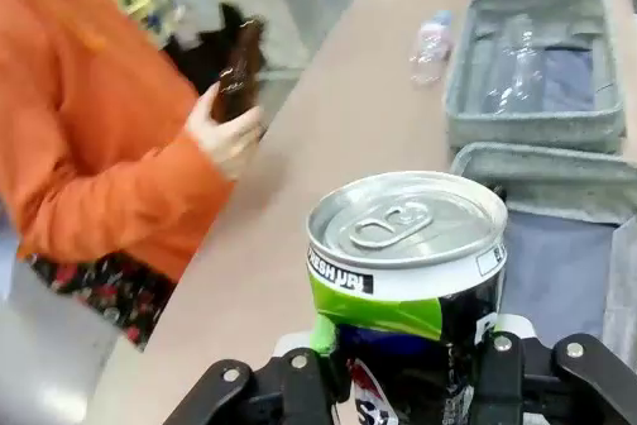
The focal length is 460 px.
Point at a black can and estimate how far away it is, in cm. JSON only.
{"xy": [406, 273], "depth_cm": 9.9}
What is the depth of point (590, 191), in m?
0.487
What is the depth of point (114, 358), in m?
1.419
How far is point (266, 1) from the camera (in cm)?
213.0
